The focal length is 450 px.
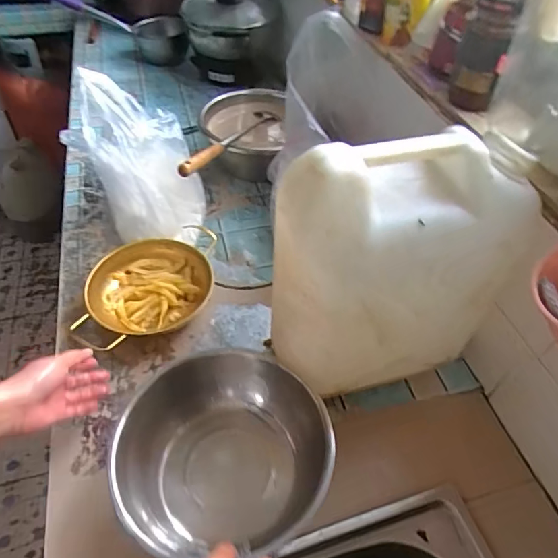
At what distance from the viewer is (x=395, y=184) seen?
42.7 centimetres

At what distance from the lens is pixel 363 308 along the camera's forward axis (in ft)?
1.42

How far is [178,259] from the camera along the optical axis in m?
0.74

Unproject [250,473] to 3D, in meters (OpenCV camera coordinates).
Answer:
(-0.035, 0.237, 0.548)

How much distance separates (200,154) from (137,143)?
10.1cm

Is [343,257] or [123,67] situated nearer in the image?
[343,257]

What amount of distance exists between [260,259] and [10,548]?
1025mm

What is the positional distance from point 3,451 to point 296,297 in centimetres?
125.2

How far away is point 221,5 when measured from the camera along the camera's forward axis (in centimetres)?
117.6

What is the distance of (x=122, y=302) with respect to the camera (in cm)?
70.9

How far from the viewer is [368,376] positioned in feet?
1.81

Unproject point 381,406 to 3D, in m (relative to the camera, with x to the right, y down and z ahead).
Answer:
(0.139, 0.173, 0.611)

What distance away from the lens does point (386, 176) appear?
0.42 m

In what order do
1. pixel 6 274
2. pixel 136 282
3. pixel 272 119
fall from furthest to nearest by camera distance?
pixel 6 274 > pixel 272 119 > pixel 136 282

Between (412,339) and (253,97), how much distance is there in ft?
2.34

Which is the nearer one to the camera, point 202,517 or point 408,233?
point 408,233

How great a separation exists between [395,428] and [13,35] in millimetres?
1783

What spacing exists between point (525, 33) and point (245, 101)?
620 millimetres

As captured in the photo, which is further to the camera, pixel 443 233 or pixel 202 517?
pixel 202 517

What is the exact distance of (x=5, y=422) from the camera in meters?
0.43

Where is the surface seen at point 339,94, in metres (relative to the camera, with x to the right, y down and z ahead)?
(0.113, -0.341, 0.831)

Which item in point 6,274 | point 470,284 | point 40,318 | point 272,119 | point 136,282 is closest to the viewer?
point 470,284

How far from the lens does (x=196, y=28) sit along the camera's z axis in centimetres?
116.9
